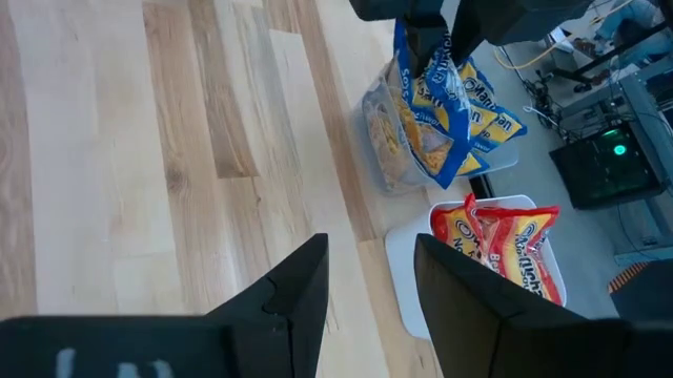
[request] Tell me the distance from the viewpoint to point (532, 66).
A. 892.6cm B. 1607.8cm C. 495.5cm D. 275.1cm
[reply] D
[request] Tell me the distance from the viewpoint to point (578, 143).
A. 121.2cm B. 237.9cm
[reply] B
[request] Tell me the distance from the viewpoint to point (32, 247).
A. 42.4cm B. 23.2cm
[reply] B
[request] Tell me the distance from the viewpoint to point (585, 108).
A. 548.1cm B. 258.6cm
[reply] B
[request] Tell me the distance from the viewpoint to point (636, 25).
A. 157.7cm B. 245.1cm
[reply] B
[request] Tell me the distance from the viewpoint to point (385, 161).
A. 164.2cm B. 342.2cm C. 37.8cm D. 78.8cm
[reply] C
